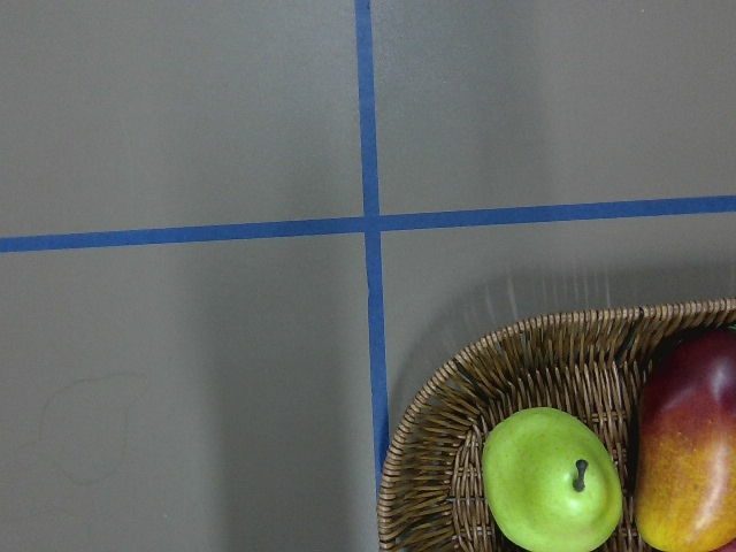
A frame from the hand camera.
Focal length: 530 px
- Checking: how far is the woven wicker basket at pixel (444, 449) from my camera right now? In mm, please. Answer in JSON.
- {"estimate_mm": 322}
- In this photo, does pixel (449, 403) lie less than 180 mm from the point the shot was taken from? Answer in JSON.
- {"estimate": false}
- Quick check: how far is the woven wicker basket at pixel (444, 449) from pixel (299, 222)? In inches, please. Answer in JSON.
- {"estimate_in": 6.6}
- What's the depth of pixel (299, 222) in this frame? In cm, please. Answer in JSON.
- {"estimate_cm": 34.4}
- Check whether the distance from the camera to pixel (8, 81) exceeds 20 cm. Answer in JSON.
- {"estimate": true}
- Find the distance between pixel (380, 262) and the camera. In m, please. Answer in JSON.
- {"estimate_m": 0.340}
